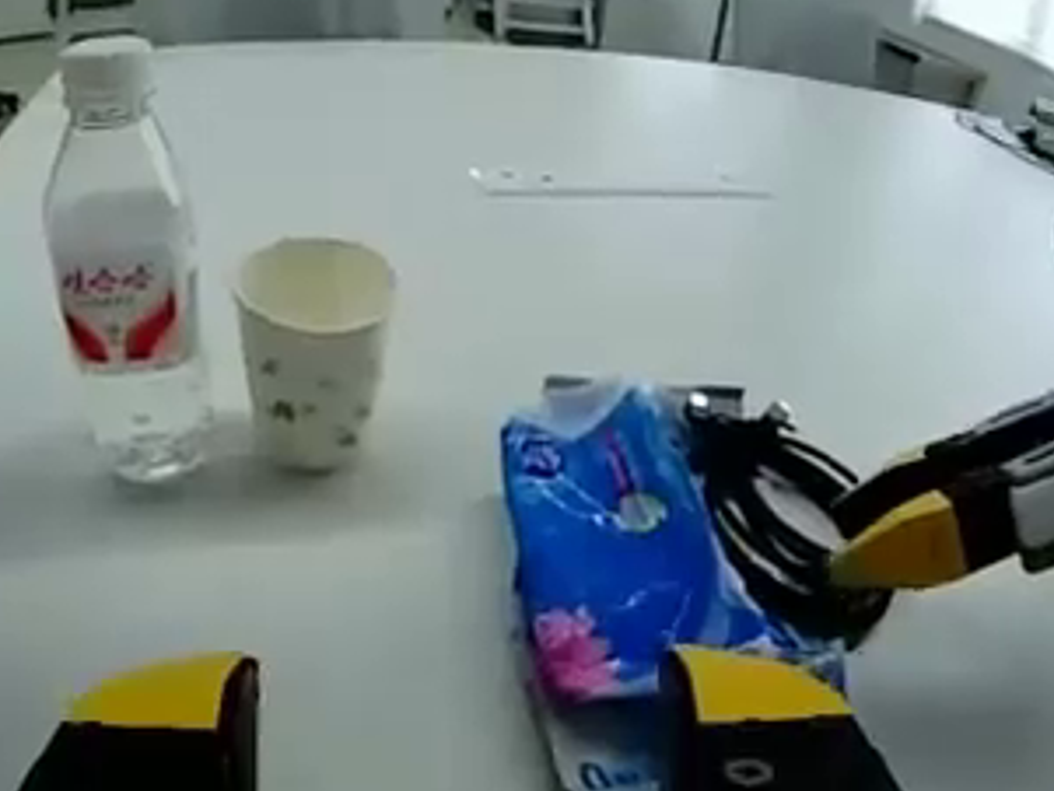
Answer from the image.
State which way the paper cup must move sideways for it to be horizontally centred in the photo.
right
Please say whether the paper cup is too wide for gripper fingers that open to 2cm. (Y/N)
Y
